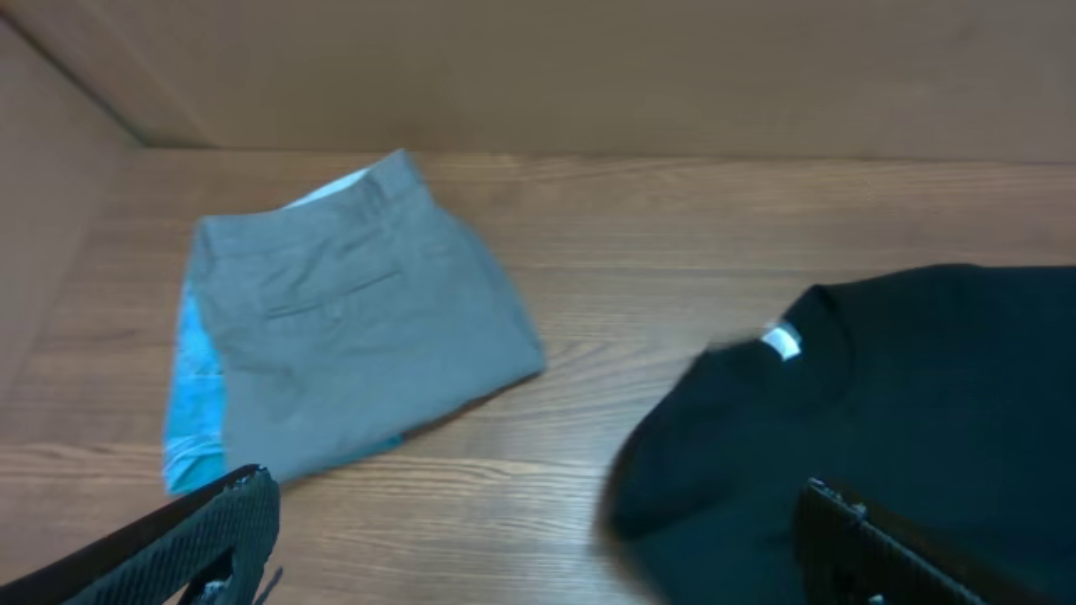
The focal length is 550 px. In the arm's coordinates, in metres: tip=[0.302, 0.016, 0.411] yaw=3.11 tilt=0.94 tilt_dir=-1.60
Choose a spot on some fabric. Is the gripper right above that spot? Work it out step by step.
Fabric: pixel (367, 325)
Spot straight below the gripper: (535, 573)
Offset right in the image ≈ -0.153 m
Offset up in the image ≈ 0.196 m
Image right, in the arm's axes = (cos(yaw), sin(yaw)) = (cos(3.11), sin(3.11)) = (-1.000, 0.032)
Image up, in the arm's axes = (-sin(yaw), cos(yaw)) = (-0.032, -1.000)
Move = offset right × image right + offset up × image up = -0.153 × (-1.000, 0.032) + 0.196 × (-0.032, -1.000) = (0.147, -0.201) m
Target = tip + move = (0.302, 0.016) + (0.147, -0.201) = (0.449, -0.185) m
Length of the move = √(0.147² + (-0.201)²) = 0.249 m
Lined up (within 0.02 m)? 0.249 ≥ 0.02, so no
